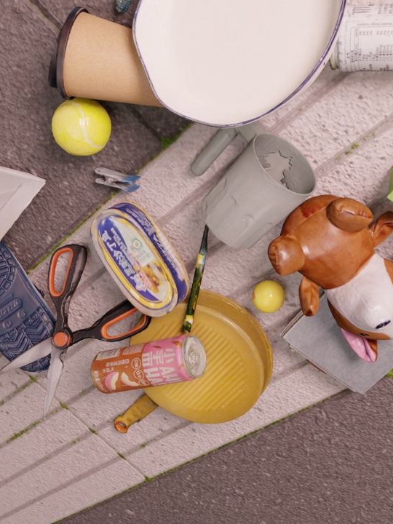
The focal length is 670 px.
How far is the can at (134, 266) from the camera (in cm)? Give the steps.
Opposite edges: (105, 209), (173, 308)
Actual span across the line of sight ≈ 14.7 cm
Span in the image = √((173 − 105)² + (308 − 209)²) = 120 px
Depth = focal length × actual span ÷ span in the image = 670 × 14.7 ÷ 120 = 82.1 cm
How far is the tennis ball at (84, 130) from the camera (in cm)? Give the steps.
Opposite edges: (51, 127), (111, 127)
Actual span across the line of sight ≈ 6.8 cm
Span in the image = 111 − 51 = 60 px
Depth = focal length × actual span ÷ span in the image = 670 × 6.8 ÷ 60 = 75.9 cm
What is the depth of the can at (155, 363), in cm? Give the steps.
Opposite edges: (91, 374), (205, 354)
Actual span across the line of sight ≈ 15.0 cm
Span in the image = √((205 − 91)² + (374 − 354)²) = 116 px
Depth = focal length × actual span ÷ span in the image = 670 × 15.0 ÷ 116 = 86.6 cm
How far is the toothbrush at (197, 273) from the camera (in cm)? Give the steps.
Opposite edges: (208, 228), (186, 333)
Actual span across the line of sight ≈ 13.0 cm
Span in the image = √((208 − 186)² + (333 − 228)²) = 107 px
Depth = focal length × actual span ÷ span in the image = 670 × 13.0 ÷ 107 = 81.4 cm
